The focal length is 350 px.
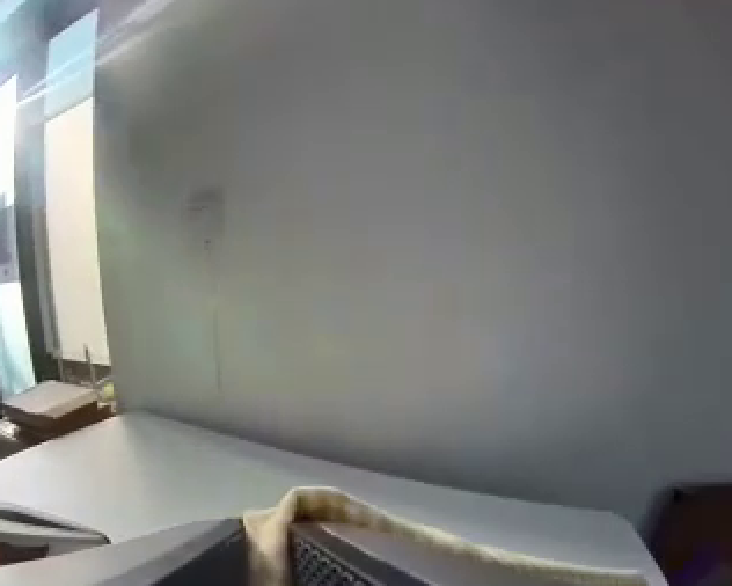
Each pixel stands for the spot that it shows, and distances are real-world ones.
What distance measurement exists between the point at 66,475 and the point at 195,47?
40.49 inches

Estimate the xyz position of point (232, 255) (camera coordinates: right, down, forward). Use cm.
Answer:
(-29.5, -9.0, 75.1)

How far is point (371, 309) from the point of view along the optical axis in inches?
27.72

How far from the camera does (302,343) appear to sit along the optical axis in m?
0.731

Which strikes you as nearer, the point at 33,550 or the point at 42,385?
the point at 33,550

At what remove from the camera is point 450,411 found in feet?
2.239

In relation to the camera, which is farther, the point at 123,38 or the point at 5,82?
the point at 5,82

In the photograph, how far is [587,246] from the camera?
2.083 feet

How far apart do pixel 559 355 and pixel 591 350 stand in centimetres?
6.5

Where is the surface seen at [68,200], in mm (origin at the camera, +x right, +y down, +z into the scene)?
(-1275, -474, 1188)

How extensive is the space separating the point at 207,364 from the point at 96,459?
1.138 ft

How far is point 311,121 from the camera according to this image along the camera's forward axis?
2.292 feet

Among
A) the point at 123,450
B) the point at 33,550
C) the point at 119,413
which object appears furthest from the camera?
the point at 119,413

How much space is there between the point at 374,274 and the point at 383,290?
36 millimetres

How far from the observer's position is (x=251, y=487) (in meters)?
0.536

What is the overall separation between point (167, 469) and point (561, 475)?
0.808 metres

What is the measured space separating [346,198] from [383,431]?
19.07 inches

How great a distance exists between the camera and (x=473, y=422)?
0.676m

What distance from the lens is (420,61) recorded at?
0.656 metres

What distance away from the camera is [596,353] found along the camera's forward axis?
638 millimetres

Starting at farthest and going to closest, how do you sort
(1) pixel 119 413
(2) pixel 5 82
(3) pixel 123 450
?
(2) pixel 5 82, (1) pixel 119 413, (3) pixel 123 450

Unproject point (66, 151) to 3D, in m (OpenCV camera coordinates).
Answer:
(-1.290, -0.711, 1.179)

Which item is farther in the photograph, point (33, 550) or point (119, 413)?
point (119, 413)
